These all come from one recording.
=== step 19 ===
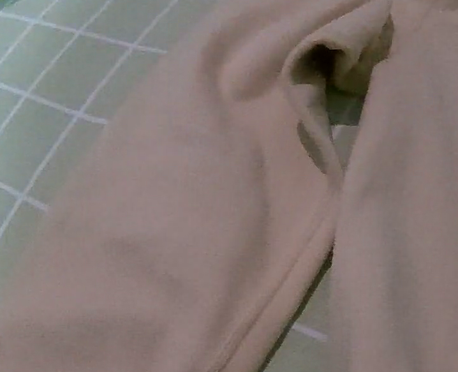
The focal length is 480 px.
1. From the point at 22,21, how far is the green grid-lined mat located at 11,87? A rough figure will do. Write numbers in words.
five centimetres
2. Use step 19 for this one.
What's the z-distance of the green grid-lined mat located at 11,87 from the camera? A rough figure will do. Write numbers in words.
twenty-three centimetres
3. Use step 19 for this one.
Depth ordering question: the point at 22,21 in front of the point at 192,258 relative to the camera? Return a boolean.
false
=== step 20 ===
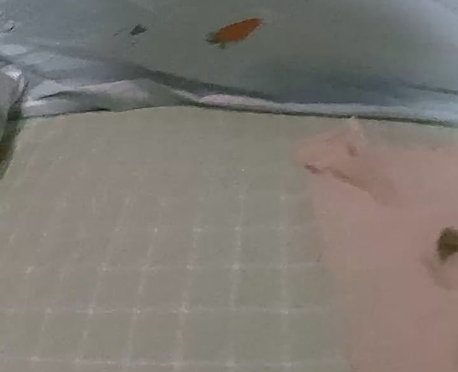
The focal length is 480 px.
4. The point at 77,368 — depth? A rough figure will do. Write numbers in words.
thirty-one centimetres
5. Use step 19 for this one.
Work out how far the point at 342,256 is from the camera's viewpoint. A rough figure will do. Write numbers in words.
seventeen centimetres
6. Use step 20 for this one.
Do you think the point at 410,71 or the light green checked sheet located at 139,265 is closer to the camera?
the light green checked sheet located at 139,265
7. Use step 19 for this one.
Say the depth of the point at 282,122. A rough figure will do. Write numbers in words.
twenty-one centimetres
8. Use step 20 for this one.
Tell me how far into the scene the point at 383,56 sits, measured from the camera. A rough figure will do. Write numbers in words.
fifty-three centimetres
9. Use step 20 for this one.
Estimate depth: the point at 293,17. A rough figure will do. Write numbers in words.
fifty-one centimetres
